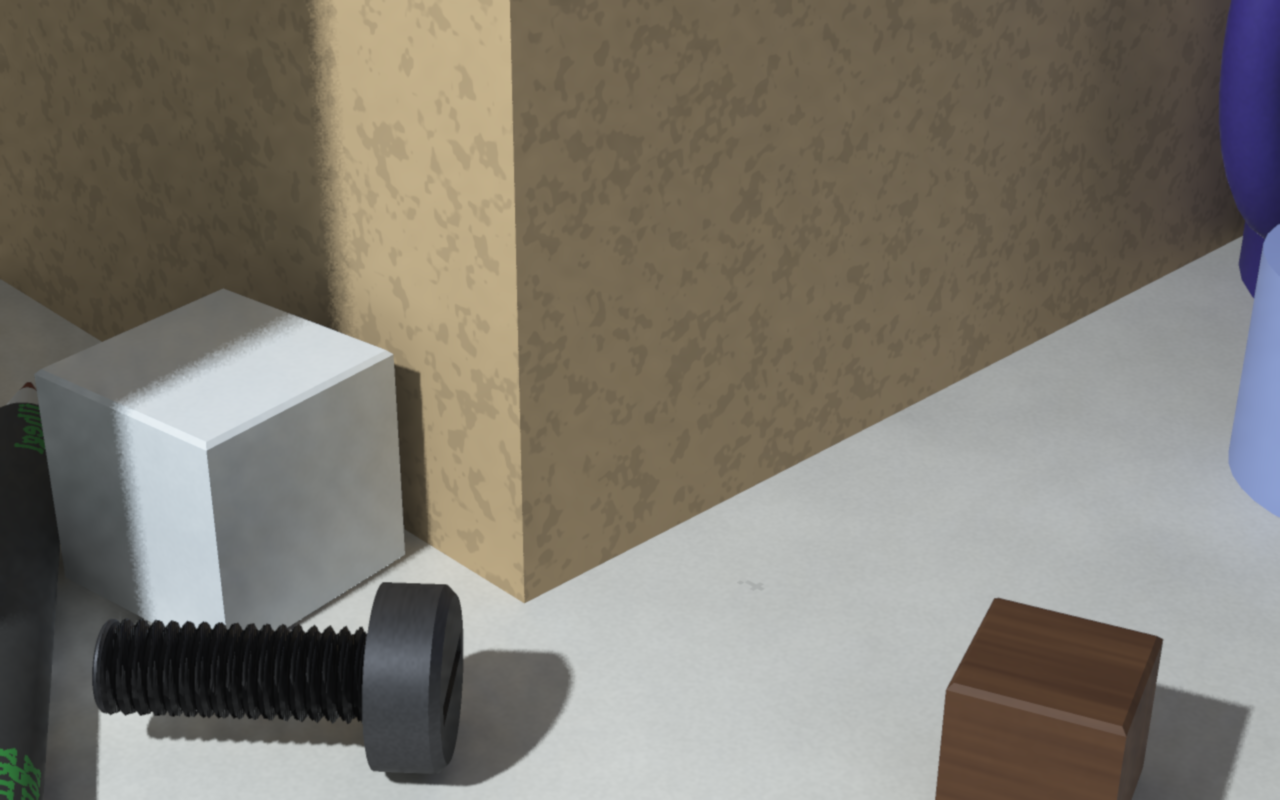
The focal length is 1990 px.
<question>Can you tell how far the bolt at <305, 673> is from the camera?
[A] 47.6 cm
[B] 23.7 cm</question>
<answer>[B] 23.7 cm</answer>
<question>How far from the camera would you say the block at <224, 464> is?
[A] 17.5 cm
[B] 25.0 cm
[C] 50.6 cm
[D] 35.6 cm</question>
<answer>[B] 25.0 cm</answer>
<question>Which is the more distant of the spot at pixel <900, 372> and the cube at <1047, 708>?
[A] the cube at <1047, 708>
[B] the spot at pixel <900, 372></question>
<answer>[B] the spot at pixel <900, 372></answer>
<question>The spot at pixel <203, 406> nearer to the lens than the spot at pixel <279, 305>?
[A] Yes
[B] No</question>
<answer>[A] Yes</answer>
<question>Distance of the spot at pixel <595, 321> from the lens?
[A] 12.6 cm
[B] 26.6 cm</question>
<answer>[B] 26.6 cm</answer>
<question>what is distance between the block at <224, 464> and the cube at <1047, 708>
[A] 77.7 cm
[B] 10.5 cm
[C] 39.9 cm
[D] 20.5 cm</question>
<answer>[B] 10.5 cm</answer>
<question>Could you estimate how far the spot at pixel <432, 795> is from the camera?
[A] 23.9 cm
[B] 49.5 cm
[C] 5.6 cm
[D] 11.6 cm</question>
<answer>[A] 23.9 cm</answer>
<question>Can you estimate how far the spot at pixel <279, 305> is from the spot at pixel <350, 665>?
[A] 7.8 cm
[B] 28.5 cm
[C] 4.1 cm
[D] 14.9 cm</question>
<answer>[A] 7.8 cm</answer>
